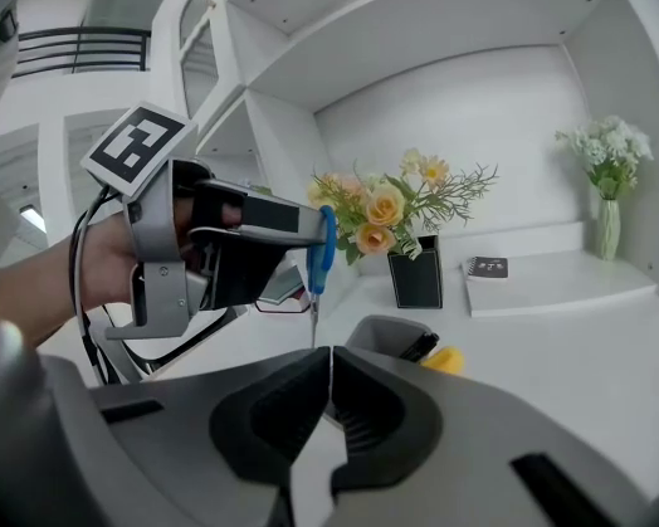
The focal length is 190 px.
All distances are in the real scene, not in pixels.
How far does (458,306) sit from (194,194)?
1.338 ft

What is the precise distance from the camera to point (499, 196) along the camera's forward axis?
13.05 inches

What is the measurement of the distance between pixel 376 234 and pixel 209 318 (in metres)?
0.896

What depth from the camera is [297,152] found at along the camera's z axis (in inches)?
15.15

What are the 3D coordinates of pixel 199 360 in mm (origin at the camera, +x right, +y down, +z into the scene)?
(-311, 234, 381)

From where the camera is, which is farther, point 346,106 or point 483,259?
point 346,106

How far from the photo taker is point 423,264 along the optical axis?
0.309 m

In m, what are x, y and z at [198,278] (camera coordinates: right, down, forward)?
(-0.088, 0.011, 0.113)

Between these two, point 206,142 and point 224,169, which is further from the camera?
point 224,169

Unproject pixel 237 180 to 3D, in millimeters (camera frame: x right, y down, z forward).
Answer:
(-293, -260, 538)

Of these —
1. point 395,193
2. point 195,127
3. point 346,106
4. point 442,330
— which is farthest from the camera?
point 346,106

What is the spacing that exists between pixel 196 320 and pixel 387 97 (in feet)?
3.451

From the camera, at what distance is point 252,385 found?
0.206ft

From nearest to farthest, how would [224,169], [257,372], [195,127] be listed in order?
1. [257,372]
2. [195,127]
3. [224,169]

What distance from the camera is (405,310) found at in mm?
359

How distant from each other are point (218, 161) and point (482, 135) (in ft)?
2.290

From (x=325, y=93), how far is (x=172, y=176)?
472 millimetres

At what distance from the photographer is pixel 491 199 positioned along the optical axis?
1.131ft

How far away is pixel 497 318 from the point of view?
243mm

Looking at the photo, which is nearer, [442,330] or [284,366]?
[284,366]

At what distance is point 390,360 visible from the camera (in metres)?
0.089

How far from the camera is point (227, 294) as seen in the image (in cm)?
15.4

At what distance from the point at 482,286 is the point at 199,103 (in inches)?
29.90
